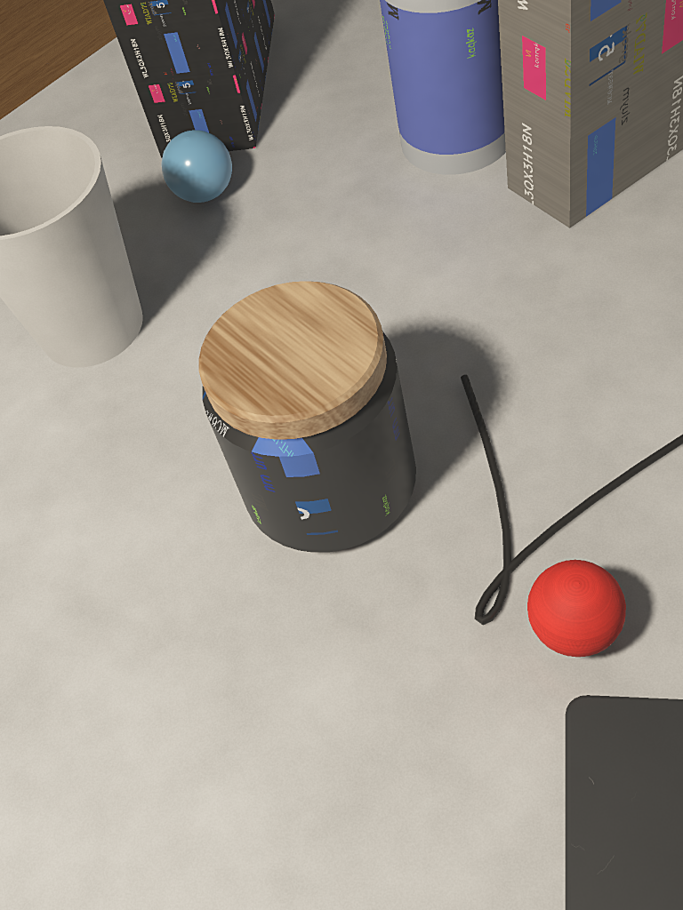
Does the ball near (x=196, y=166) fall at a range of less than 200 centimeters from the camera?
yes
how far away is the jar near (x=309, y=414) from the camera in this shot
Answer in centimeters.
approximately 42 centimeters
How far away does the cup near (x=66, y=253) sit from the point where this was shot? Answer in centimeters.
approximately 53 centimeters
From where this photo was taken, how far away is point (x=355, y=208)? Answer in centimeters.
approximately 64 centimeters
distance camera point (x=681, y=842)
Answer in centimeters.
approximately 39 centimeters
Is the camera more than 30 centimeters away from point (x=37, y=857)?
yes
